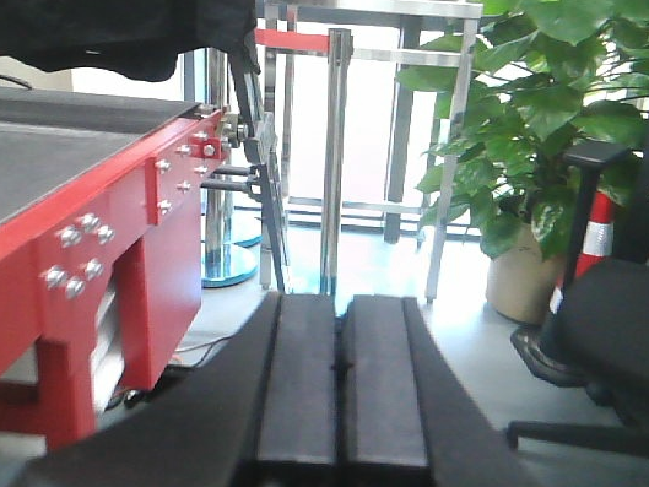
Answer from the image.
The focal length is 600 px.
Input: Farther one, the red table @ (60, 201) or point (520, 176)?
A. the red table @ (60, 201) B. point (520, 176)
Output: B. point (520, 176)
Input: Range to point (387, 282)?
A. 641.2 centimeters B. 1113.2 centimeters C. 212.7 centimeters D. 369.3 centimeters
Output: C. 212.7 centimeters
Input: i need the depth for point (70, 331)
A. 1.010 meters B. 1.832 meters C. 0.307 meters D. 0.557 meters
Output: D. 0.557 meters
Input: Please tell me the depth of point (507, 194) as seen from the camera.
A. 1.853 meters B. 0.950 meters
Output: A. 1.853 meters
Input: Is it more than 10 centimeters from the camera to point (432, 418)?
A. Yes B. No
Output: B. No
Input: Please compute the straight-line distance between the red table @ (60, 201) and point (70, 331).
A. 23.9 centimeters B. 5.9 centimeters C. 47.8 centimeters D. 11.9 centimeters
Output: D. 11.9 centimeters
